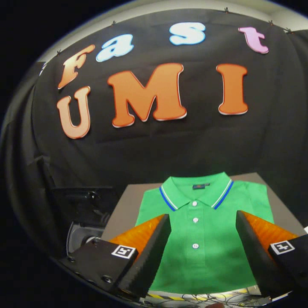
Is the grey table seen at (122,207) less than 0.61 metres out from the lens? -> Yes.
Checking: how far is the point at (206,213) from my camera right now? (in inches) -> 9.5 inches.
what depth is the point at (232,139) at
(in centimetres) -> 68.5 centimetres.
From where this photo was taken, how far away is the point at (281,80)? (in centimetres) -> 48.4 centimetres.
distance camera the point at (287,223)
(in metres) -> 0.134 metres.
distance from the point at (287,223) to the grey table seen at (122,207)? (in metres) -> 0.366 metres.
